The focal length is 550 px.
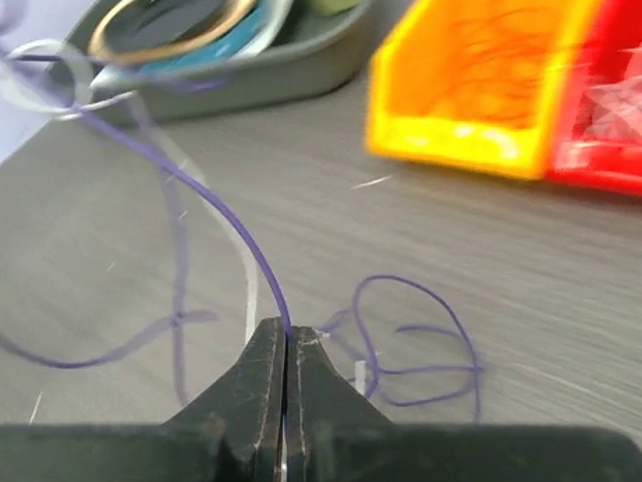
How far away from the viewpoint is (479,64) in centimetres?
46.3

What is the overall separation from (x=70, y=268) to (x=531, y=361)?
36.3cm

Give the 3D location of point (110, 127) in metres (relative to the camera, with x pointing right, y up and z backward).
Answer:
(-0.223, 0.120, -0.574)

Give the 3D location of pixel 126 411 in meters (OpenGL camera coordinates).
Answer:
(-0.127, -0.111, -0.342)

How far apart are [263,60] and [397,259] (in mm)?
212

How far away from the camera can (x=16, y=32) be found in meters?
0.64

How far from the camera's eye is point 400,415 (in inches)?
11.59

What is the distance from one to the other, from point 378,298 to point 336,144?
0.16 m

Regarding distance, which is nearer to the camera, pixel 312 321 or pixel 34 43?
pixel 312 321

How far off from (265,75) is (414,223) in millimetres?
200

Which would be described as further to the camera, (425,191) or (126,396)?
(425,191)

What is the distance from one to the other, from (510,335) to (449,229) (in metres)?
0.09

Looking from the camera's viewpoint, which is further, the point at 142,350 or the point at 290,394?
the point at 142,350

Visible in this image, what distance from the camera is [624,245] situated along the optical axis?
0.33 m

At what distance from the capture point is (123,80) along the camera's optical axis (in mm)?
506

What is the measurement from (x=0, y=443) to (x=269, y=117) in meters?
0.49

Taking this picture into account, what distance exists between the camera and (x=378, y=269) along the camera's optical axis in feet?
1.19

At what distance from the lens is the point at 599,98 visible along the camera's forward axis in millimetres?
361

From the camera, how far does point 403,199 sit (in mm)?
398

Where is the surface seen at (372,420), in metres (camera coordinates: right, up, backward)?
(0.008, -0.028, -0.083)

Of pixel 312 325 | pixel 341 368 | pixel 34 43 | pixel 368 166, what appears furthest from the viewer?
pixel 34 43

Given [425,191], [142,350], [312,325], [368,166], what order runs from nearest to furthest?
[312,325], [142,350], [425,191], [368,166]

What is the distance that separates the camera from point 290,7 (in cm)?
58.1
